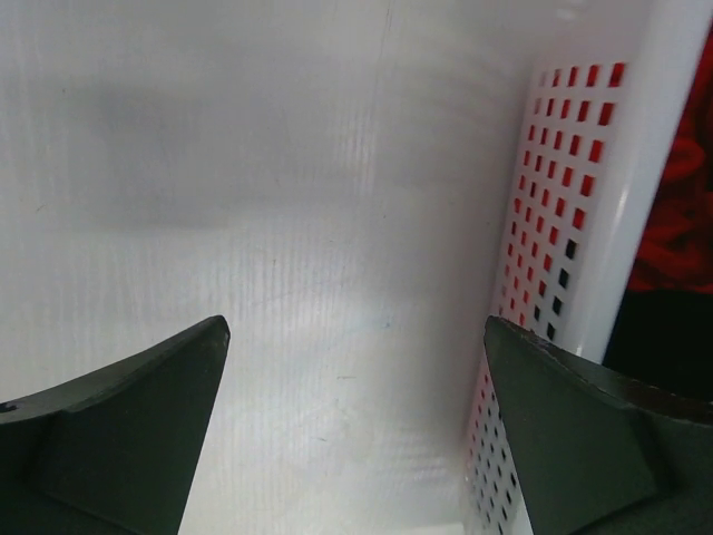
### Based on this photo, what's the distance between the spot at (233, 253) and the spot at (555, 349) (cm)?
about 13.7 centimetres

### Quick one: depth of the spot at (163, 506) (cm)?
about 10.2 centimetres

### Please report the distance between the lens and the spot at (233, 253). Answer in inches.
about 7.6 inches

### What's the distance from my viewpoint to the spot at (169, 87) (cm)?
about 16.2 centimetres

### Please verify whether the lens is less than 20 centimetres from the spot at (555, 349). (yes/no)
yes

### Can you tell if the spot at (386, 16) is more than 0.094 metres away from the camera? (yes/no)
yes

